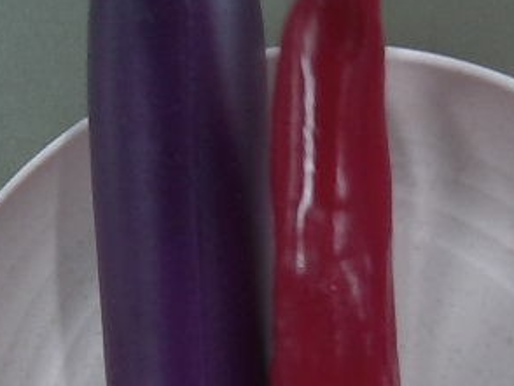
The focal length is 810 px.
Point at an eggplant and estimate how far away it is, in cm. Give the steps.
Position in the image: (175, 23)
Endpoints: (98, 262), (260, 259)
Size in the image = sqrt((260 - 98)**2 + (262 - 259)**2) = 162 px
Real size ~ 3.6 cm
Distance from the camera = focal length * real size / size in the image = 810 * 3.6 / 162 = 18.0 cm
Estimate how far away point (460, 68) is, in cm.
19.2
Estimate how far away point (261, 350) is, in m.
0.18
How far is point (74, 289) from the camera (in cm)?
22.8
